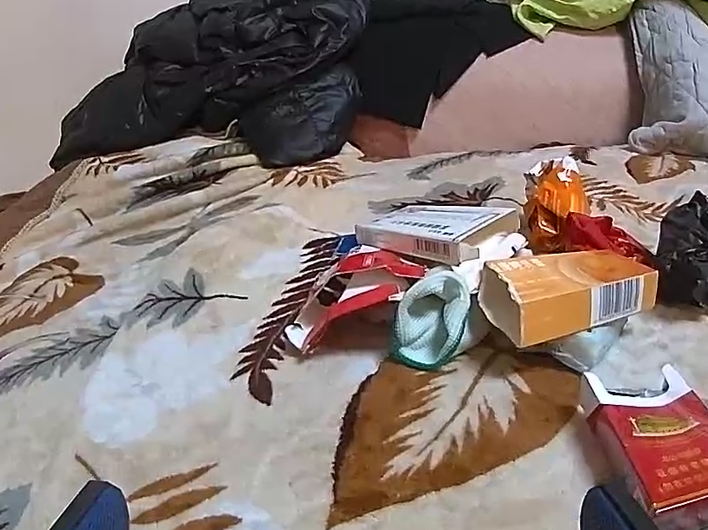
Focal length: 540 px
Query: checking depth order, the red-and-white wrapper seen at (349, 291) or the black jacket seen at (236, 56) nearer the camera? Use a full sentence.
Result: Between the red-and-white wrapper seen at (349, 291) and the black jacket seen at (236, 56), the one that comes first in depth is the red-and-white wrapper.
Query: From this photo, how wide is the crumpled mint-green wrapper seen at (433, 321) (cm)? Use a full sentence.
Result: The true width of the crumpled mint-green wrapper seen at (433, 321) is 5.4 cm.
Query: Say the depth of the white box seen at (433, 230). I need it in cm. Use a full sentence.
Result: The distance between the lens and the white box seen at (433, 230) is 31.0 cm.
